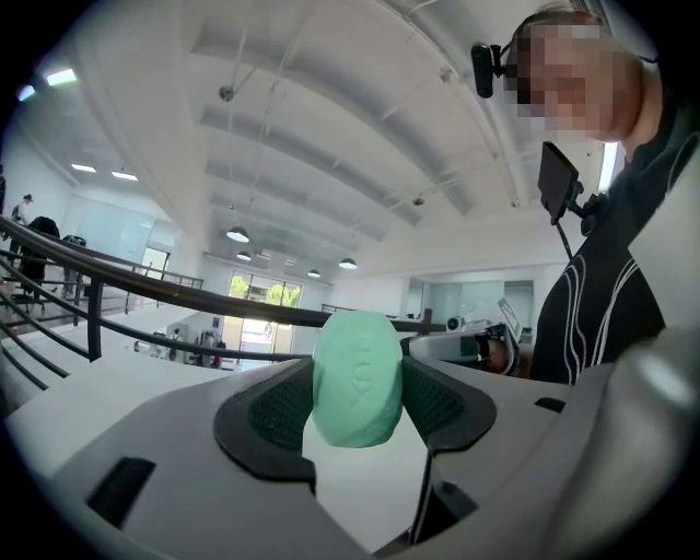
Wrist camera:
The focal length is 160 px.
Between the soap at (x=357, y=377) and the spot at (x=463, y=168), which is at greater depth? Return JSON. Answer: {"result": "spot at (x=463, y=168)"}
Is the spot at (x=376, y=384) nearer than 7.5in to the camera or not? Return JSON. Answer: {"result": true}
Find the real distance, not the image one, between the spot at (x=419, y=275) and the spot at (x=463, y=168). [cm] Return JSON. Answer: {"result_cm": 281.0}
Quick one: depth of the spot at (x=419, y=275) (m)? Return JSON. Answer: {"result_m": 4.443}
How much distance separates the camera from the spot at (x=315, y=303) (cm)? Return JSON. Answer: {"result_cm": 693.2}
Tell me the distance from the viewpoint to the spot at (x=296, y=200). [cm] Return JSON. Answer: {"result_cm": 419.6}
